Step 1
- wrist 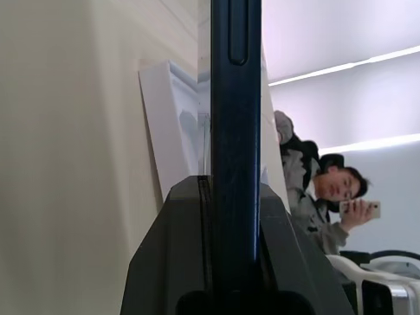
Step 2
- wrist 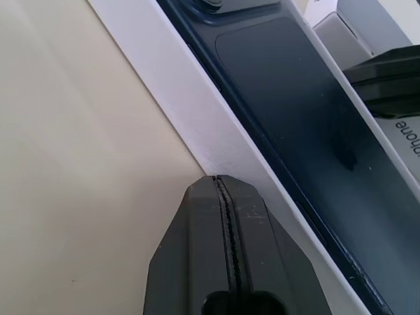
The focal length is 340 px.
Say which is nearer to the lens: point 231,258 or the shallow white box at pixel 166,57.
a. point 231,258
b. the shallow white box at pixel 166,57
a. point 231,258

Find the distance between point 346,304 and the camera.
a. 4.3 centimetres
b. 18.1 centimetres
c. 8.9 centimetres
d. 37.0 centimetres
c. 8.9 centimetres

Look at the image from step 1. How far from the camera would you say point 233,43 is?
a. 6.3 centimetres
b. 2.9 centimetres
a. 6.3 centimetres

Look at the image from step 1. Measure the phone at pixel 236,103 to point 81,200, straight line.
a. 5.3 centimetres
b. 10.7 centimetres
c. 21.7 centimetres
b. 10.7 centimetres

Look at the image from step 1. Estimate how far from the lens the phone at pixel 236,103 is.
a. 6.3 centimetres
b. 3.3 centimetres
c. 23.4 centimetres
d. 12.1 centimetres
a. 6.3 centimetres

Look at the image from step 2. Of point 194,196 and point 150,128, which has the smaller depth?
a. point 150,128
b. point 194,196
b. point 194,196

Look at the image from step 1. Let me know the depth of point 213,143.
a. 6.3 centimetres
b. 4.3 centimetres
a. 6.3 centimetres

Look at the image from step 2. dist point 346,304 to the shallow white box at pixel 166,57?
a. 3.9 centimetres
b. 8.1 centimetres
b. 8.1 centimetres

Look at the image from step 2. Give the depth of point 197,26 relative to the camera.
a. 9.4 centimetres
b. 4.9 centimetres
a. 9.4 centimetres

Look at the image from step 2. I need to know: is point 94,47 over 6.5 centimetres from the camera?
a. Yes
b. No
a. Yes

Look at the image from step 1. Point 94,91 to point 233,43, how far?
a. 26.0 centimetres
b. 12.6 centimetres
b. 12.6 centimetres

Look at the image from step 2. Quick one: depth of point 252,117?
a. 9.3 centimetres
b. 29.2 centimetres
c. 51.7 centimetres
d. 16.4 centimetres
a. 9.3 centimetres

